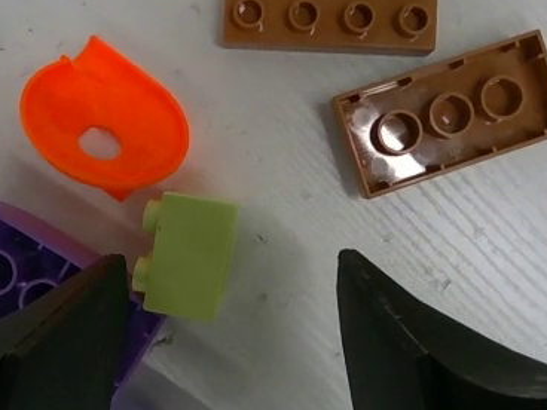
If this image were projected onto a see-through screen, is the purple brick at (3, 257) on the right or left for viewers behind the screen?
right
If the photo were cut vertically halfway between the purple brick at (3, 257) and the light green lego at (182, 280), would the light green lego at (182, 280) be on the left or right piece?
right
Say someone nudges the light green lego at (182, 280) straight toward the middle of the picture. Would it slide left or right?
right
